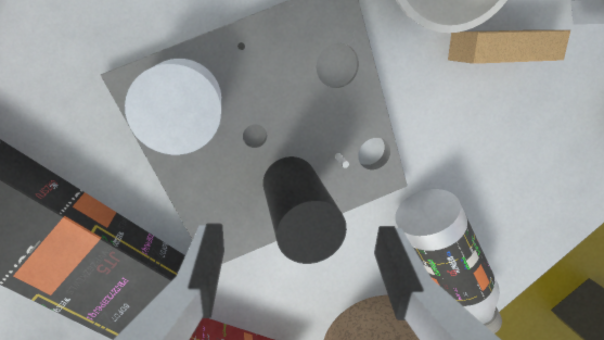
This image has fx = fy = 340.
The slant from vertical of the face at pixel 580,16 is 0 degrees.
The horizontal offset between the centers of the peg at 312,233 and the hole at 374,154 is 2.6 inches.
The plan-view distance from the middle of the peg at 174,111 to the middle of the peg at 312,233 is 3.7 inches.
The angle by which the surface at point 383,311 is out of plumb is 5 degrees.
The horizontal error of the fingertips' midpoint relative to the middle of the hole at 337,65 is 2.9 inches.
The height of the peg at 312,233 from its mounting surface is 2.6 inches.
